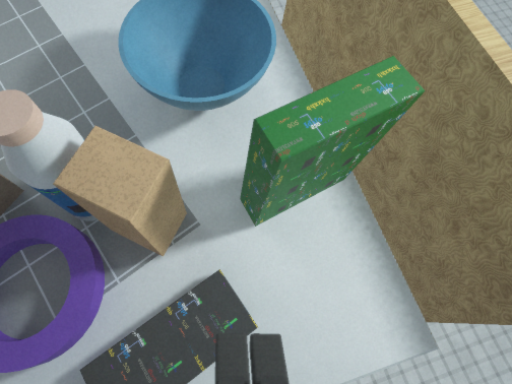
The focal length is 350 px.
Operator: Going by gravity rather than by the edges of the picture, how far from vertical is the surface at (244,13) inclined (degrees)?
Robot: roughly 21 deg
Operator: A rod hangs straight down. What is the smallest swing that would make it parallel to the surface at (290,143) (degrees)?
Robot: roughly 90 deg
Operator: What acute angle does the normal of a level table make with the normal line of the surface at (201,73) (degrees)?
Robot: roughly 0 deg
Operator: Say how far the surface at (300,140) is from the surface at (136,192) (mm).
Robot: roughly 97 mm
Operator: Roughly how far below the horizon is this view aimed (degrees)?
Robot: roughly 70 deg
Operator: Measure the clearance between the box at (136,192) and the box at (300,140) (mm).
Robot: roughly 51 mm
